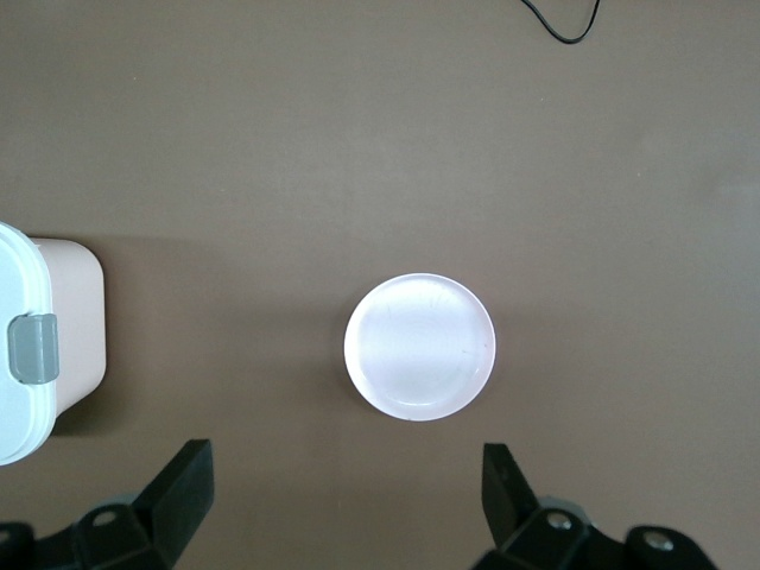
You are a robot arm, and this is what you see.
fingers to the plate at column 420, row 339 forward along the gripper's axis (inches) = 16.1
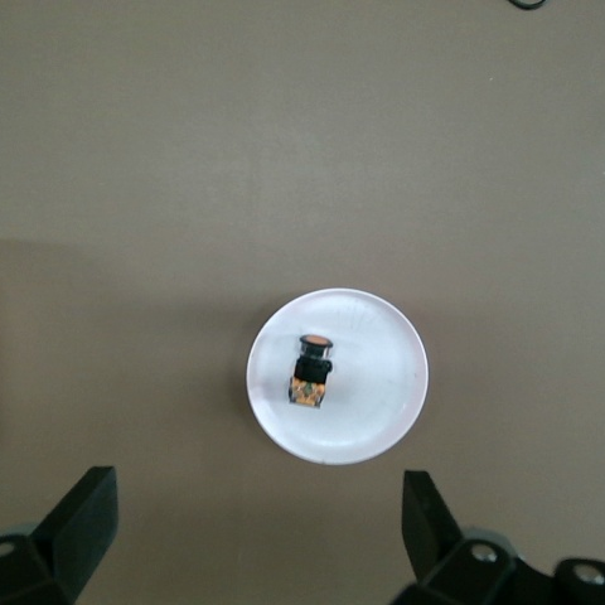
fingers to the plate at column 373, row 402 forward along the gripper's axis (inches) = 13.6
